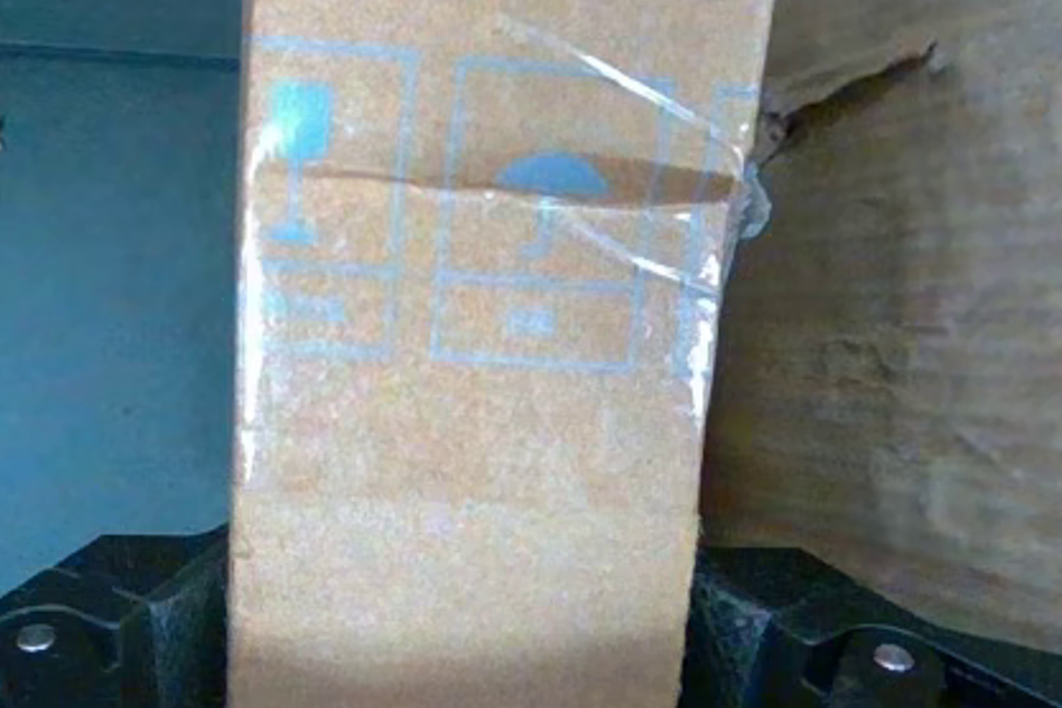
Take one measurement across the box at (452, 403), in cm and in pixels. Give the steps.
Actual span ~ 5.0 cm
Endpoints: (238, 398), (704, 410)
Span in pixels = sqrt((704 - 238)**2 + (410 - 398)**2) = 466 px
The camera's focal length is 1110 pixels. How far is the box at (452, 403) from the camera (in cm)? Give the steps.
Distance from the camera = focal length * actual span / span in pixels = 1110 * 5.0 / 466 = 11.9 cm
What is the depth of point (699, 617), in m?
0.129
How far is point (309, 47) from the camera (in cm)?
11.3
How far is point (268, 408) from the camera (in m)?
0.118
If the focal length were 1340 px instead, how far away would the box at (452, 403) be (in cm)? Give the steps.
Distance from the camera = focal length * actual span / span in pixels = 1340 * 5.0 / 466 = 14.4 cm
